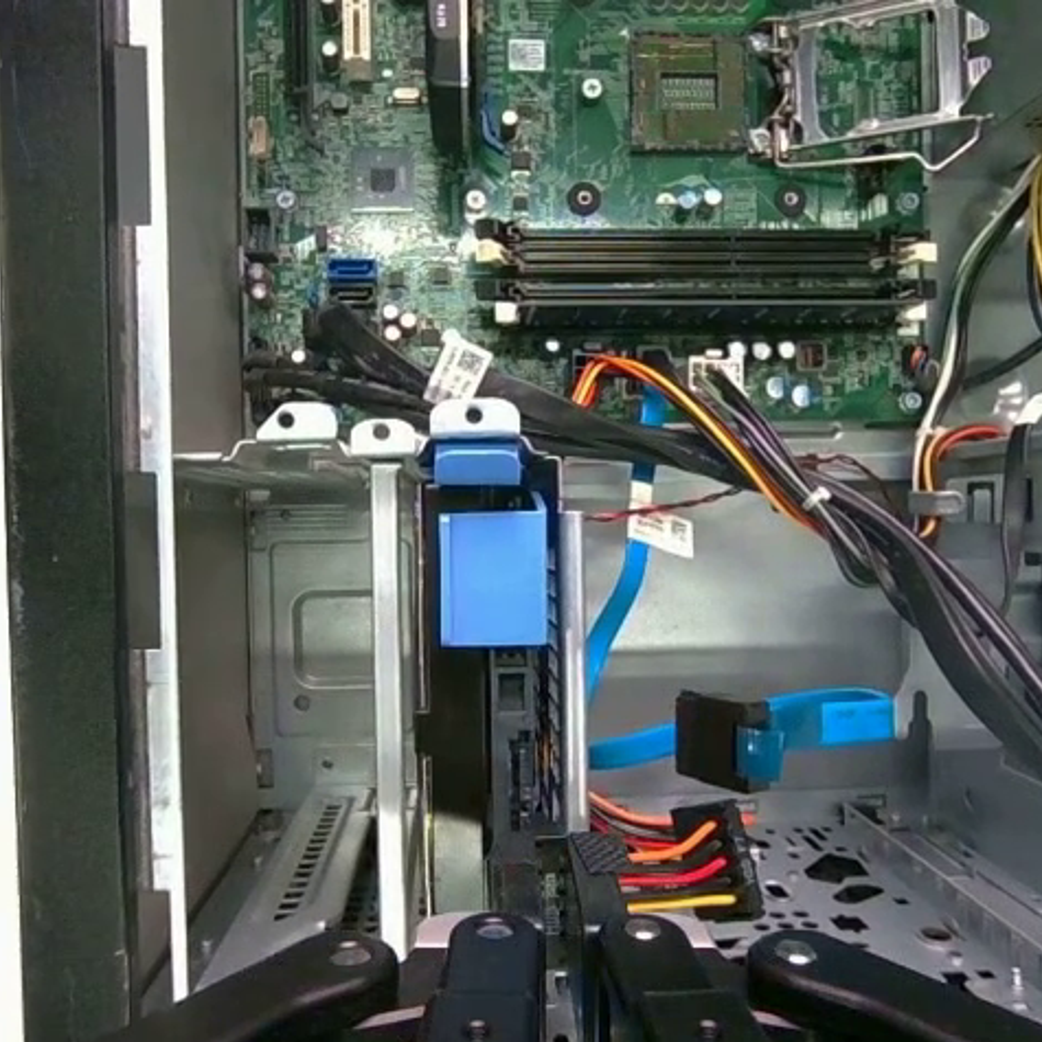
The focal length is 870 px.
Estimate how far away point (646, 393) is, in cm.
28.3
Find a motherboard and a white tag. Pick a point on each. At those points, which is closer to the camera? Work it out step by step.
Motherboard: pixel (542, 180), depth ≈ 31.1 cm
White tag: pixel (665, 531), depth ≈ 27.1 cm
Compare the depths: 27.1 < 31.1
Answer: white tag
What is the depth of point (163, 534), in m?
0.158
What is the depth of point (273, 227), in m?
0.304
